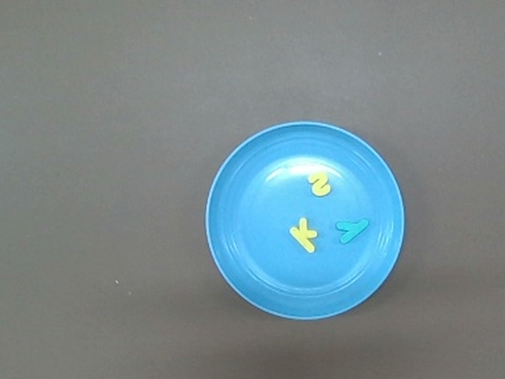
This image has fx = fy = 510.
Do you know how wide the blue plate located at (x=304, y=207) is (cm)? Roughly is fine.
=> 20 cm
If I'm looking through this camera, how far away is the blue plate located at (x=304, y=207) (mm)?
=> 522 mm
